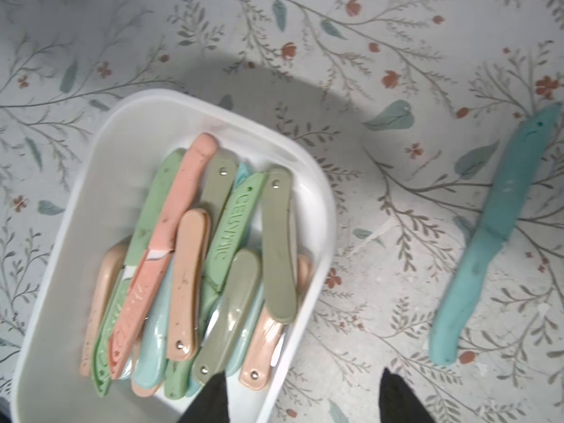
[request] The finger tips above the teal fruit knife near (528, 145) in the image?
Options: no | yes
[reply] no
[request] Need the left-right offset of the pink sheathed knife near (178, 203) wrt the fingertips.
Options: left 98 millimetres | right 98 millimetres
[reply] left 98 millimetres
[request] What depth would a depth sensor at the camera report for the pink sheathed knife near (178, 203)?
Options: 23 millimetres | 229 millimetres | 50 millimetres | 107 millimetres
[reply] 229 millimetres
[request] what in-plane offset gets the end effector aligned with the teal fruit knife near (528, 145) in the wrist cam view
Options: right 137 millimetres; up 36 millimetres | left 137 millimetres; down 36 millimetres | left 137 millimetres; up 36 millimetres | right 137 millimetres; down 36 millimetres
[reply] right 137 millimetres; up 36 millimetres
